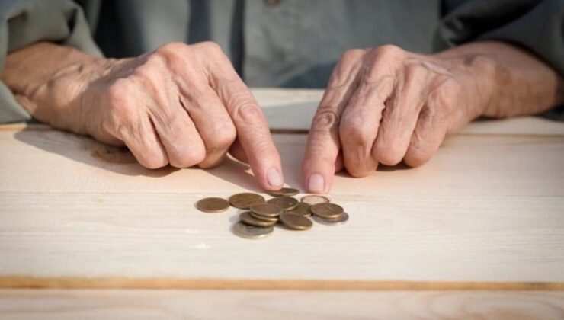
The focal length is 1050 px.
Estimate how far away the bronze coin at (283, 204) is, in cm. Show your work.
Edges: (267, 200), (298, 205)
True size ≈ 2.0 cm
Size in pixels = √((298 - 267)² + (205 - 200)²) = 31 px
Depth = focal length · true size / size in pixels = 1050 · 2.0 / 31 = 67.7 cm
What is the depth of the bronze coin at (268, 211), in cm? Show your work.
Edges: (250, 208), (282, 211)
True size ≈ 2.1 cm
Size in pixels = √((282 - 250)² + (211 - 208)²) = 32 px
Depth = focal length · true size / size in pixels = 1050 · 2.1 / 32 = 68.9 cm
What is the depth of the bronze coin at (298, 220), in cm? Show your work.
Edges: (279, 218), (312, 225)
True size ≈ 2.1 cm
Size in pixels = √((312 - 279)² + (225 - 218)²) = 34 px
Depth = focal length · true size / size in pixels = 1050 · 2.1 / 34 = 64.9 cm
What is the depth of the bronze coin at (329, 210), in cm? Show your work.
Edges: (310, 210), (344, 210)
True size ≈ 2.1 cm
Size in pixels = 344 - 310 = 34 px
Depth = focal length · true size / size in pixels = 1050 · 2.1 / 34 = 64.9 cm
